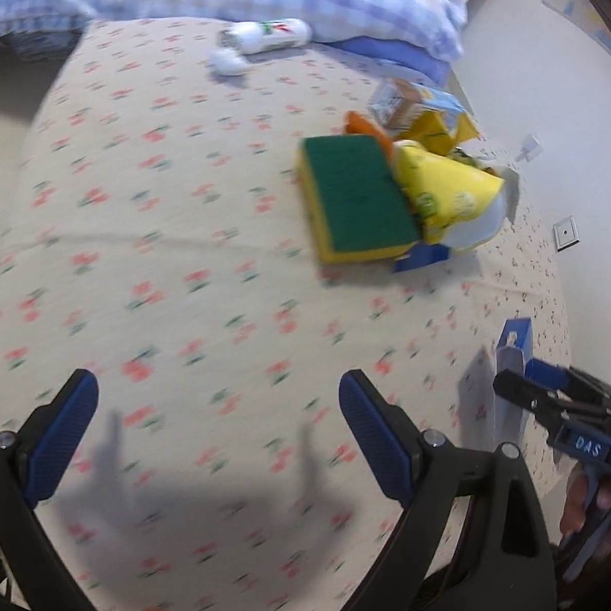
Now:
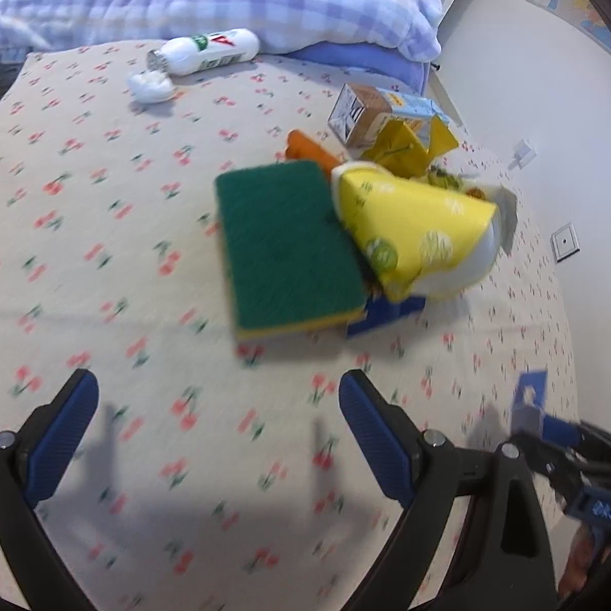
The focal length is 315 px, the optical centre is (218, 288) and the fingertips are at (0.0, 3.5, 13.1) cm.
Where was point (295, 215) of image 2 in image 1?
[364, 173]
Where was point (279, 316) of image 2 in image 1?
[362, 243]
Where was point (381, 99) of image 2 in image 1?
[415, 92]
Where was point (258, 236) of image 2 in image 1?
[339, 186]
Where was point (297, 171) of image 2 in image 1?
[362, 142]
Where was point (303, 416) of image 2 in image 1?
[368, 328]
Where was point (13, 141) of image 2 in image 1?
[95, 96]
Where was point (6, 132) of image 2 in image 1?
[85, 87]
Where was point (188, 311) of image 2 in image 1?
[285, 240]
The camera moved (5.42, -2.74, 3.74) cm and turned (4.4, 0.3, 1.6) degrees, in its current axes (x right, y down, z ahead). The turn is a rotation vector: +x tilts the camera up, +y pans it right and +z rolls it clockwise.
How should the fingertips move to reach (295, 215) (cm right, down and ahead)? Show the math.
In image 1: (364, 173)
Lens distortion: too large to triangulate
Depth ≈ 14.4 cm
Right of the camera ≈ 3.6 cm
Down from the camera ≈ -3.5 cm
Offset = (right, down, depth) - fingertips = (3.6, -3.5, 14.4) - (0.0, 3.5, 13.1) = (3.6, -7.0, 1.3) cm
If I closed now, would that point be between the fingertips? no
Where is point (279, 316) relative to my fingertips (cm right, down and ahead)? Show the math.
In image 1: (362, 243)
Lens distortion: too large to triangulate
Depth ≈ 13.1 cm
Right of the camera = (x - centre x) * depth / focal length = (279 - 218) * 13.1 / 315 = 2.5 cm
Down from the camera = (y - centre y) * depth / focal length = (316 - 288) * 13.1 / 315 = 1.2 cm
Offset = (right, down, depth) - fingertips = (2.5, 1.2, 13.1) - (0.0, 3.5, 13.1) = (2.5, -2.3, 0.0) cm
If I closed now, would that point be between the fingertips? no
